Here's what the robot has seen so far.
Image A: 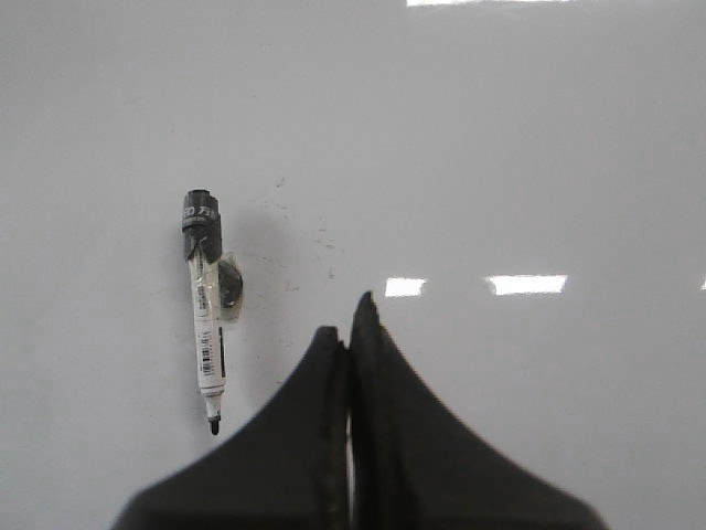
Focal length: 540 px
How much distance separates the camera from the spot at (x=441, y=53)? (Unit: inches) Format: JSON {"estimate_in": 14.2}
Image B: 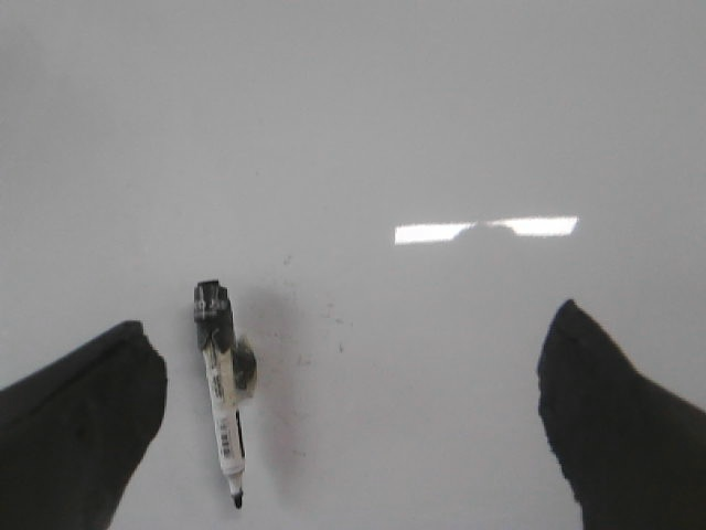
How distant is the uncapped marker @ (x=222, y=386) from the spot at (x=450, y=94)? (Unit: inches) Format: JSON {"estimate_in": 9.2}
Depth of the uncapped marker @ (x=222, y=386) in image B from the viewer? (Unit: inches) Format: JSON {"estimate_in": 12.7}
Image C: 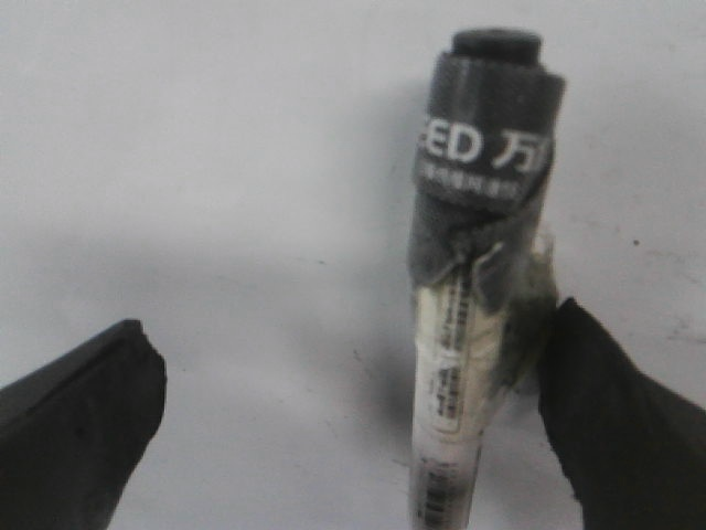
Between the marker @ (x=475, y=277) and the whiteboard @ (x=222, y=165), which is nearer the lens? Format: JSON {"estimate": "marker"}
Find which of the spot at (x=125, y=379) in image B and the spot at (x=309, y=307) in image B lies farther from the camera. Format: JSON {"estimate": "spot at (x=309, y=307) in image B"}
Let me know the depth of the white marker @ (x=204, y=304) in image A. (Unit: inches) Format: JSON {"estimate_in": 12.2}
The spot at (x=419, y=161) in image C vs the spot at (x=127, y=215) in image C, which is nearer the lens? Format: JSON {"estimate": "spot at (x=419, y=161) in image C"}
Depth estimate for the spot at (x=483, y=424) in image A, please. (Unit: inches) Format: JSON {"estimate_in": 12.7}
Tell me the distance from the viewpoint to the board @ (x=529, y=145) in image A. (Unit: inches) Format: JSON {"estimate_in": 13.8}
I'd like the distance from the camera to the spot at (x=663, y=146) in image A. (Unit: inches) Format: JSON {"estimate_in": 13.8}
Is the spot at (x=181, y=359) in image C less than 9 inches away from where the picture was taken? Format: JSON {"estimate": true}
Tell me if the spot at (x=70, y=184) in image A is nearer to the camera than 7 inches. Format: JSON {"estimate": false}
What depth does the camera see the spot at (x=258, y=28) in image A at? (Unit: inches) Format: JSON {"estimate_in": 14.2}
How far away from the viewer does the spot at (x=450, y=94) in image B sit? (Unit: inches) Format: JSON {"estimate_in": 13.9}
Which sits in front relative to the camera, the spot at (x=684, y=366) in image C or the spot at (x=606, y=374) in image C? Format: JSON {"estimate": "spot at (x=606, y=374) in image C"}
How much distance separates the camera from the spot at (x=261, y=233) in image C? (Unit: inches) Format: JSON {"estimate_in": 5.2}
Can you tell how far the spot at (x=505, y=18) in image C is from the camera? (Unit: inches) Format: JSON {"estimate_in": 3.9}
